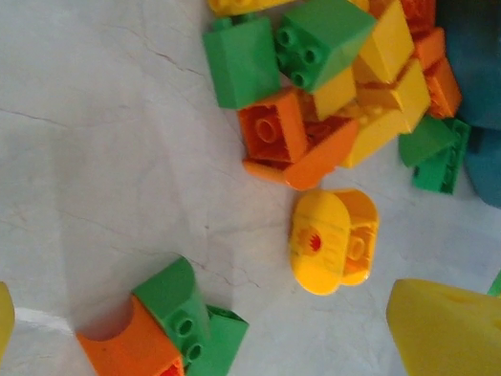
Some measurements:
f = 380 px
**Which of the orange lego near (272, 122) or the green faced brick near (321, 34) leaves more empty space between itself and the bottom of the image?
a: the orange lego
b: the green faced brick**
b: the green faced brick

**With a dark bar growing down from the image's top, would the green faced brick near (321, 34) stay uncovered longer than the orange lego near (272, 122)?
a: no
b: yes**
a: no

